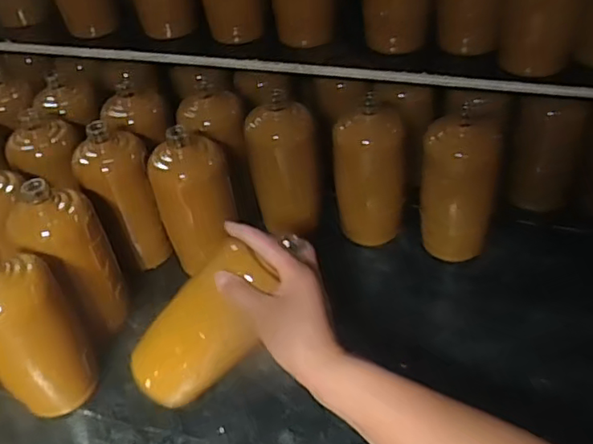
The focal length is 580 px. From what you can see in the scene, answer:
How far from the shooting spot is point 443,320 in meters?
0.651

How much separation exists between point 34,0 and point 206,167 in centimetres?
47.7

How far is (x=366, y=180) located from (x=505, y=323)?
218mm

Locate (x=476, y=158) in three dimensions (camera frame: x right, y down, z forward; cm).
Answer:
(19.2, -6.8, 61.4)

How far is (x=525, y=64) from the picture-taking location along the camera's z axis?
0.654 metres

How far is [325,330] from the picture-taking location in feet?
1.525

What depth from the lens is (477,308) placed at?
0.628 meters

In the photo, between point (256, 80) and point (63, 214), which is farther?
point (256, 80)

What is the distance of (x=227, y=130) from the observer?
69.1 centimetres

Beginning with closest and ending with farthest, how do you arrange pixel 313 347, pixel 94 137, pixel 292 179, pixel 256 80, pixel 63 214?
1. pixel 313 347
2. pixel 63 214
3. pixel 94 137
4. pixel 292 179
5. pixel 256 80

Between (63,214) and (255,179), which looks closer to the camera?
(63,214)

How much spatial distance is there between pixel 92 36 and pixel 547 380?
0.734 metres

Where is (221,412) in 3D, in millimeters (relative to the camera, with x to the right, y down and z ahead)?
(-73, 186, 580)

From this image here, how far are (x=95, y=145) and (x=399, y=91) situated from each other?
381 mm

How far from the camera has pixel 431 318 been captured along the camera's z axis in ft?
2.159

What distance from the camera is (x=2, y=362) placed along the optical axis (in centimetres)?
54.7

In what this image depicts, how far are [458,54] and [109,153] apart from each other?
426mm

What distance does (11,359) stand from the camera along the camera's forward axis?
54.9 cm

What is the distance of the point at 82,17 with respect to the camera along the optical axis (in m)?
0.818

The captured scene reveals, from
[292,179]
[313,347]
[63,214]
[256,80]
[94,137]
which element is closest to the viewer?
[313,347]

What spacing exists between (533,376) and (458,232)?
0.575 ft

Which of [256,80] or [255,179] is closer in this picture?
[255,179]

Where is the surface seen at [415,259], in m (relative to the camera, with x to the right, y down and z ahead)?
(0.148, 0.046, 0.718)
